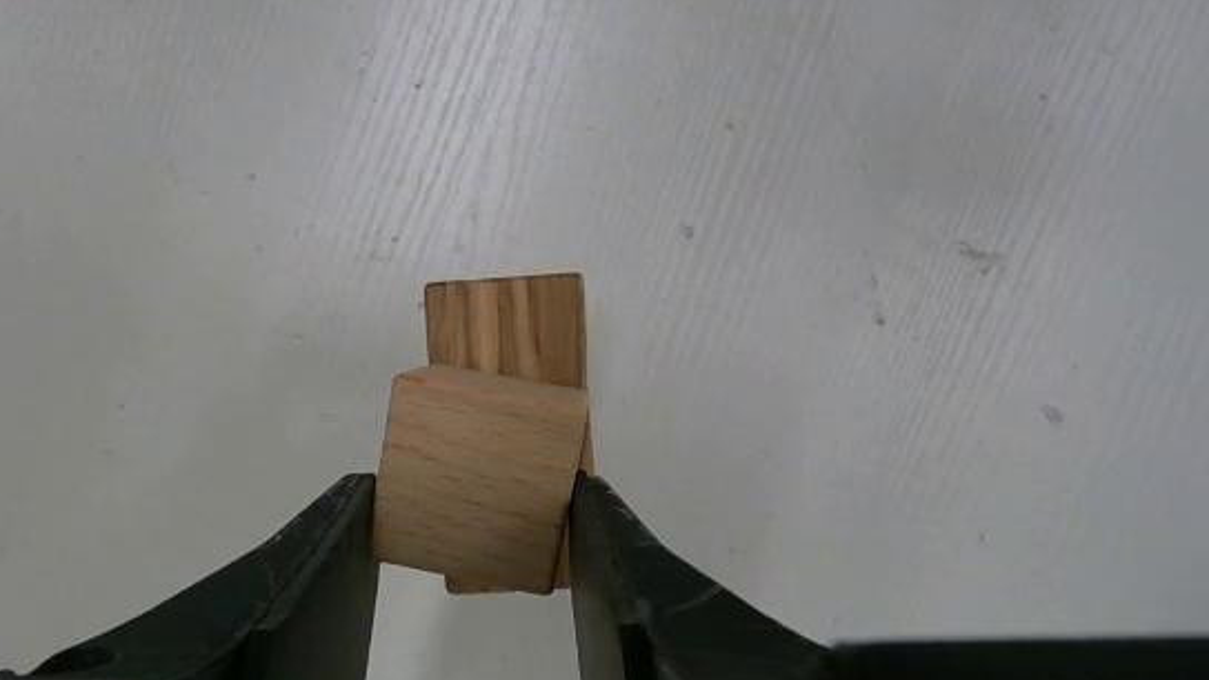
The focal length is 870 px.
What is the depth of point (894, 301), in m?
0.260
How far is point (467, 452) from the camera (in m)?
0.133
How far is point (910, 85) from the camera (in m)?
0.252
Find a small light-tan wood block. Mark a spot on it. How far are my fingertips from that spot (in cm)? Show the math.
Where the fingertips would meet: at (469, 494), depth ~ 14.9 cm
Small light-tan wood block: at (481, 454), depth ~ 13.3 cm
Ahead = object depth - fingertip depth = 13.3 - 14.9 = -1.6 cm
Right of the fingertips ~ 0.2 cm
Down from the fingertips ~ -0.8 cm
Total distance = sqrt(ahead**2 + right**2 + down**2) = sqrt((-1.6)**2 + 0.2**2 + (-0.8)**2) = 1.8 cm
